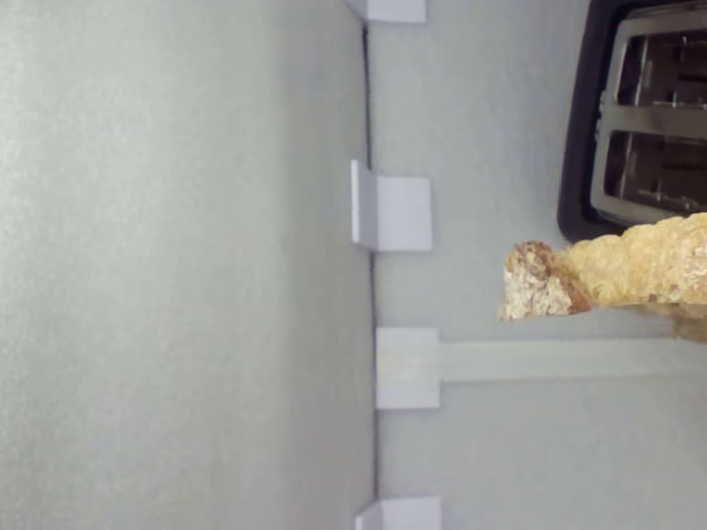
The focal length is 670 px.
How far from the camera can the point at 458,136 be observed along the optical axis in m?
0.677

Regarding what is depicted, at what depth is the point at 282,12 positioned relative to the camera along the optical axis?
1.794ft

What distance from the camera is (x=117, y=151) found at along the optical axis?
1.642 ft

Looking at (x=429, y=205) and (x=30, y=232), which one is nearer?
(x=30, y=232)

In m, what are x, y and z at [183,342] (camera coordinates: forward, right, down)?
(0.510, -0.126, 0.058)

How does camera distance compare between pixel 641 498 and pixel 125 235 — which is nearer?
pixel 125 235

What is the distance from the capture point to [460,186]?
67.2cm

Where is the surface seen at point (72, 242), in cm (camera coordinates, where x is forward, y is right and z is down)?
(49.0, -20.0, -1.6)

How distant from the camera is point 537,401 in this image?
25.50 inches

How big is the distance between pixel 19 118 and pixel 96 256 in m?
0.109

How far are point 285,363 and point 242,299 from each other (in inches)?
2.44

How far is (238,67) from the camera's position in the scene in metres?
0.524

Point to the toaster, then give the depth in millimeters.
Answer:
(677, 90), 553 millimeters

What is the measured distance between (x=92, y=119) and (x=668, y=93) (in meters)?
0.453

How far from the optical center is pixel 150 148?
1.658ft

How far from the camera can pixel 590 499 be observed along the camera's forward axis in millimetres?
641

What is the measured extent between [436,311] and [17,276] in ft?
1.172
